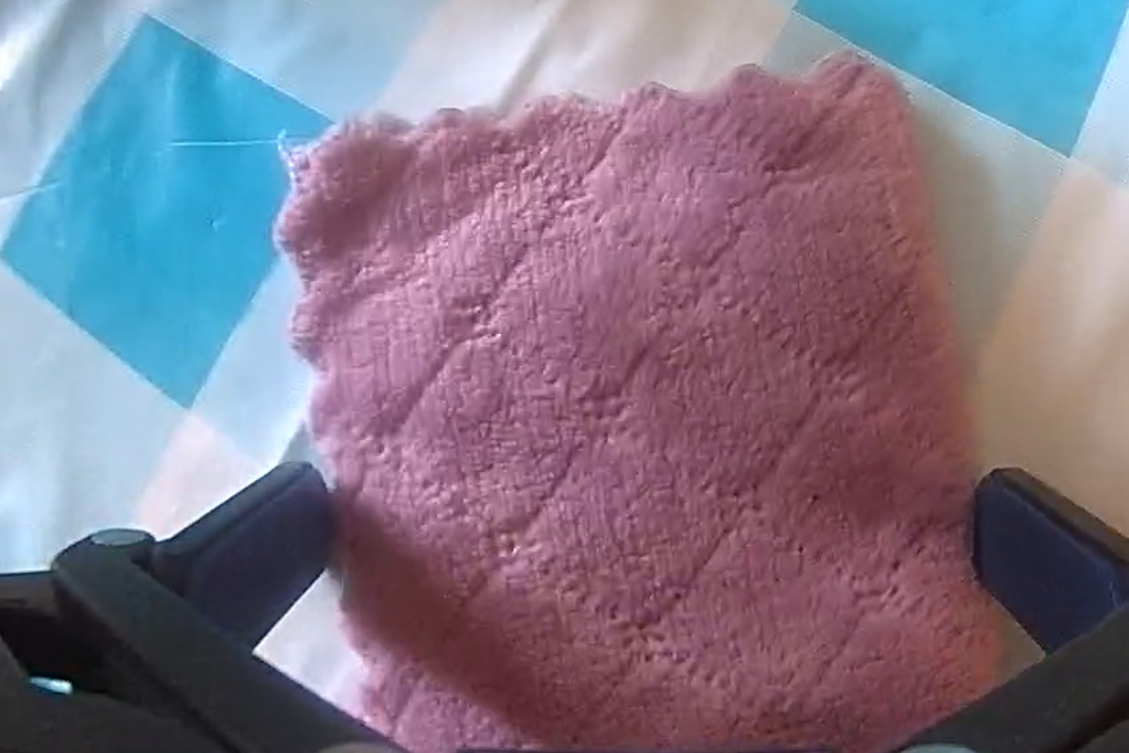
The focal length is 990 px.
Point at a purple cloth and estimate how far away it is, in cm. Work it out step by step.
Location: (640, 389)
Edge pixels: (336, 488), (962, 387)
Size in pixels = √((962 − 336)² + (488 − 387)²) = 634 px
Physical size ≈ 9.2 cm
Distance = focal length × physical size / size in pixels = 990 × 9.2 / 634 = 14.4 cm
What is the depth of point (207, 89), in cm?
16.9
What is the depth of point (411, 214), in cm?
14.6
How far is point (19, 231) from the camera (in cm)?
16.3
